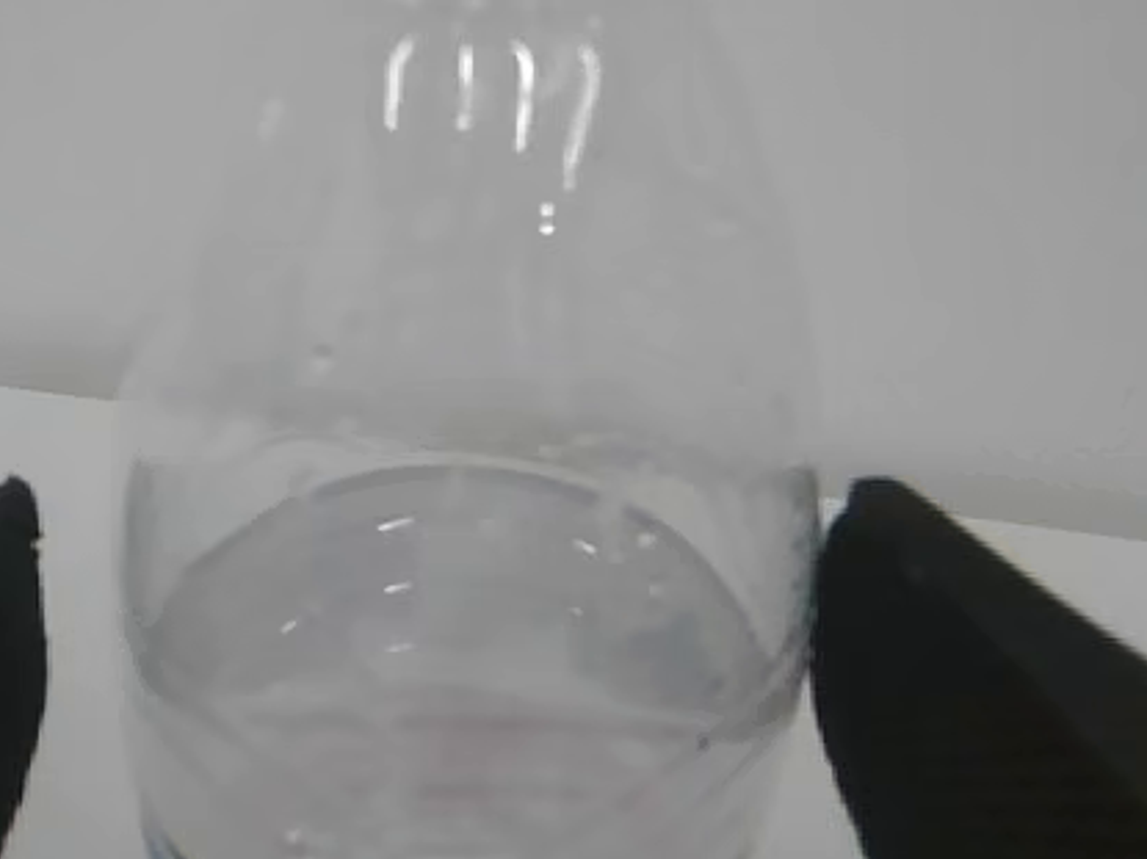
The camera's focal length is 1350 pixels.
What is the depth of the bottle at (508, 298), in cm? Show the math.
Physical size ≈ 18.0 cm
Edge pixels: (167, 298), (802, 298)
Size in the image = 802 - 167 = 635 px
Distance = focal length × physical size / size in the image = 1350 × 18.0 / 635 = 38.3 cm
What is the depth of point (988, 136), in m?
0.33
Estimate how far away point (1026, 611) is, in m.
0.09
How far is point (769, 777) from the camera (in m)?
0.28
